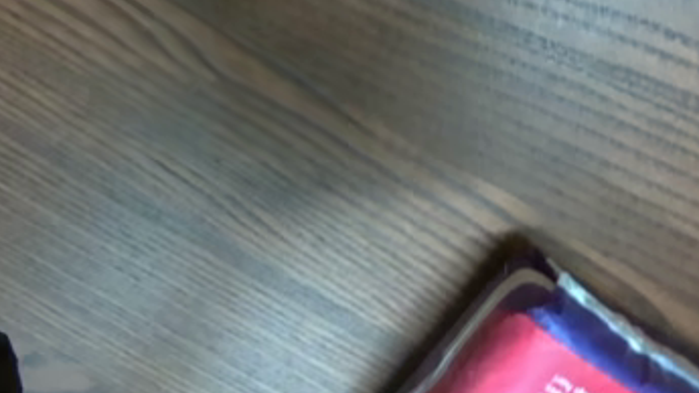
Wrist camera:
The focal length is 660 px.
**If I'm looking through this camera, how far away is pixel (x=558, y=41)?
A) 22.2 cm B) 12.3 cm C) 40.1 cm**
A

**Estimate the true distance between pixel (x=497, y=191) and pixel (x=481, y=104).
A) 1.0 cm B) 1.9 cm C) 3.4 cm D) 6.1 cm**
C

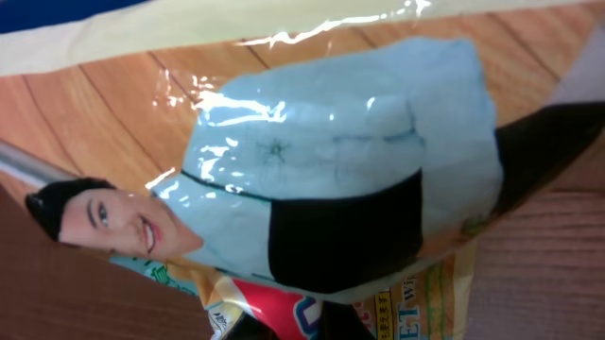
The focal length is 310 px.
**If I'm looking through this camera, how far away is pixel (x=34, y=275)?
A) 31.9 cm B) 65.2 cm**
A

**Estimate the true distance between pixel (x=601, y=251) and pixel (x=509, y=240).
A) 8.6 cm B) 15.9 cm C) 29.6 cm D) 4.6 cm**
D

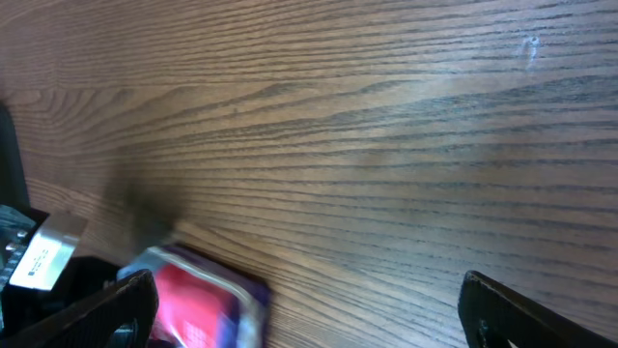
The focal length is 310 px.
**If I'm looking through this camera, how far away is pixel (x=450, y=85)?
A) 29.4 cm B) 15.9 cm**
B

**Estimate the true distance between pixel (x=558, y=73) and pixel (x=266, y=197).
A) 8.7 cm B) 18.2 cm**
B

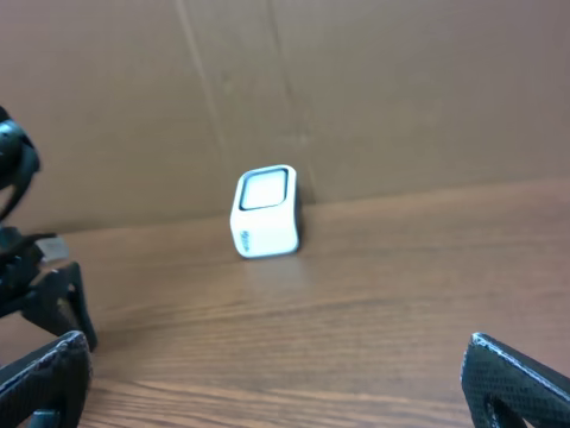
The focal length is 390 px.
**If I'm looking through this camera, how far away is pixel (x=185, y=201)?
A) 252.1 cm B) 167.4 cm C) 111.1 cm D) 73.7 cm**
D

**Estimate the true distance between pixel (x=105, y=228) and pixel (x=185, y=201).
A) 222.2 cm B) 22.1 cm C) 103.0 cm D) 47.7 cm**
B

